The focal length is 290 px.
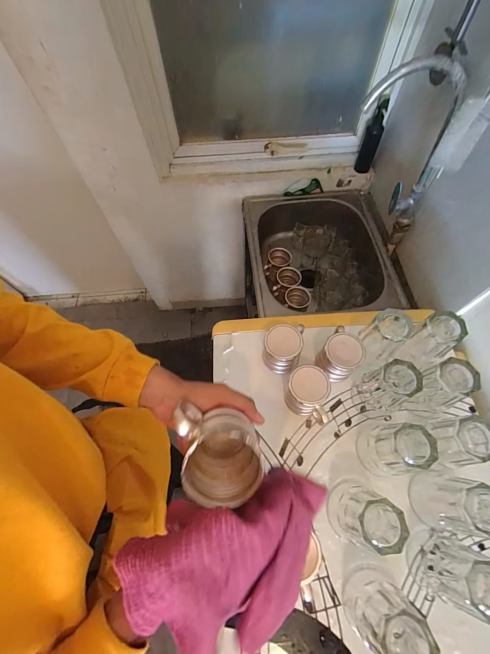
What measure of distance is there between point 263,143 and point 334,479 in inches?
35.90

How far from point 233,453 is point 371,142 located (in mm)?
929

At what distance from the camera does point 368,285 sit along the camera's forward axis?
858 millimetres

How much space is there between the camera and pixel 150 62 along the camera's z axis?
764mm

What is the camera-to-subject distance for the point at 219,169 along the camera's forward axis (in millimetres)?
941

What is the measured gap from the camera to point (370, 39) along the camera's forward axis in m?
0.758

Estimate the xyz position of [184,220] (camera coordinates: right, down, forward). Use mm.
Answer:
(-217, -382, 1039)

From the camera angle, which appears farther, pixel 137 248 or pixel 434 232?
pixel 137 248

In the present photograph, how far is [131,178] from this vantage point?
3.008 feet

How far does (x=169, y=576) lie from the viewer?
22.8 centimetres

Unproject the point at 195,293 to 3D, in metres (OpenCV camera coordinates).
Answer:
(-0.248, -0.167, 1.459)

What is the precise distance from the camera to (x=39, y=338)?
32.5 cm

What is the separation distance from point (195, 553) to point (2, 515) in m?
0.140

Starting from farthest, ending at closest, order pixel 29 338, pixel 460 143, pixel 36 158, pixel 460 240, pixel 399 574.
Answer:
pixel 36 158, pixel 460 240, pixel 460 143, pixel 399 574, pixel 29 338

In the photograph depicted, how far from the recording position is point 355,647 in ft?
1.377

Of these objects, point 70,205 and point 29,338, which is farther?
point 70,205

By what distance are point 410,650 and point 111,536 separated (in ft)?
1.263

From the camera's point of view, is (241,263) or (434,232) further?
(241,263)

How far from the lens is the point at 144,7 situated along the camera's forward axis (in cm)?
69.1

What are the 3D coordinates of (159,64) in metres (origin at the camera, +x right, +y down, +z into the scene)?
(-0.227, -0.699, 0.773)

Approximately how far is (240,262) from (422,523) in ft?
3.266

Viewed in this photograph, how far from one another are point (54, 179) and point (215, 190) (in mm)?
691

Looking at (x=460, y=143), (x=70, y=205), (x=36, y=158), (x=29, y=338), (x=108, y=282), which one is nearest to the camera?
(x=29, y=338)
